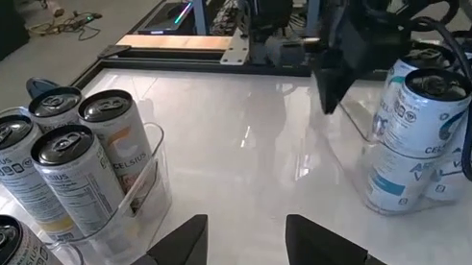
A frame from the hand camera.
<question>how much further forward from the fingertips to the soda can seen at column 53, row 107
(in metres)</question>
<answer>0.228 metres.</answer>
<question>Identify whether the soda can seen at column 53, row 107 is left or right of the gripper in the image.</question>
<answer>Left.</answer>
